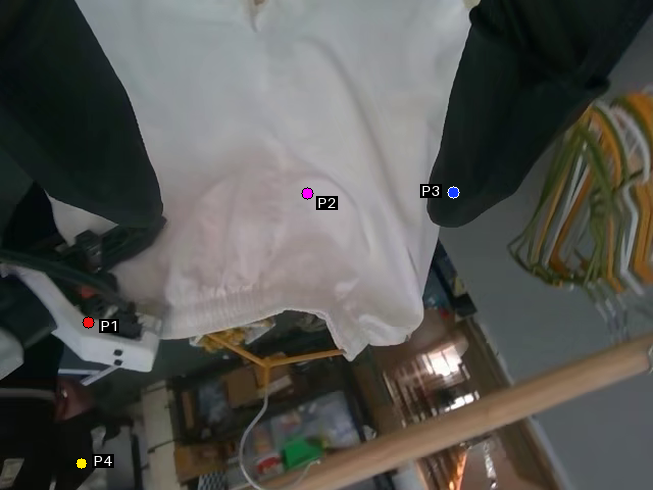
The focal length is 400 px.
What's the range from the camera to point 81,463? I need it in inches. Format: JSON {"value_in": 33.2}
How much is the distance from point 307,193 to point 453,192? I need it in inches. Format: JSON {"value_in": 10.0}
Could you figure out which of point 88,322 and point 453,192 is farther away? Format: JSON {"value": "point 88,322"}
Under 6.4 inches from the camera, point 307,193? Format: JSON {"value": false}
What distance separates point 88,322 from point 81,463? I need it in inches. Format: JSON {"value_in": 31.6}
